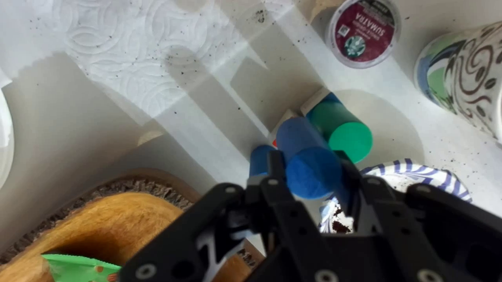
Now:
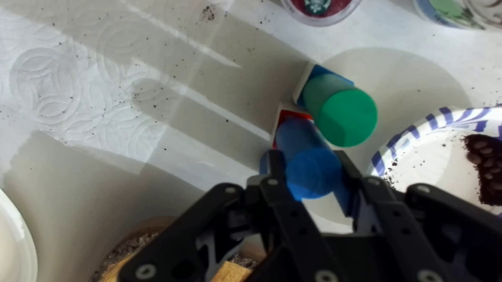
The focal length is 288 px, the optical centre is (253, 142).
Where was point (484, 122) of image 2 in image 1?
[430, 179]
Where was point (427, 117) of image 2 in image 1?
[394, 162]
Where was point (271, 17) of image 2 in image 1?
[308, 40]
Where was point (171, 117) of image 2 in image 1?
[192, 88]
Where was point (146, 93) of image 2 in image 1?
[180, 59]
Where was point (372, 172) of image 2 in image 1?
hidden
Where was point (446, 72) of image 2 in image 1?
[416, 133]
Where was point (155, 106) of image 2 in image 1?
[183, 73]
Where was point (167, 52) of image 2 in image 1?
[212, 33]
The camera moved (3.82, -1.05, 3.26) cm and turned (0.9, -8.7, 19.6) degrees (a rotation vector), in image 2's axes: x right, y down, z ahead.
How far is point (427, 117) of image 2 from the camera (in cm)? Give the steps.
Same point in image 1: (394, 162)
Lens distortion: small
With the camera's turn undone = (394, 162) rotated by (-0.9, 8.7, -19.6) degrees = (451, 108)
Parallax in x = 451 - 427 = 24 px
Pixels from centre = 451 - 253 = 198 px
Depth = (focal length * move right - pixels from centre * move ahead) / parallax = (288 * 3.82 - 198 * 3.26) / 24 = (1100.16 - 645.48) / 24 = 454.68 / 24 = 18.9 cm
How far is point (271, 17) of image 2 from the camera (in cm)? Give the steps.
Same point in image 1: (308, 40)
Lens distortion: small
With the camera's turn undone = (308, 40) rotated by (-0.9, 8.7, -19.6) degrees = (315, 22)
Parallax in x = 315 - 271 = 44 px
Pixels from centre = 315 - 253 = 62 px
Depth = (focal length * move right - pixels from centre * move ahead) / parallax = (288 * 3.82 - 62 * 3.26) / 44 = (1100.16 - 202.12) / 44 = 898.04 / 44 = 20.4 cm
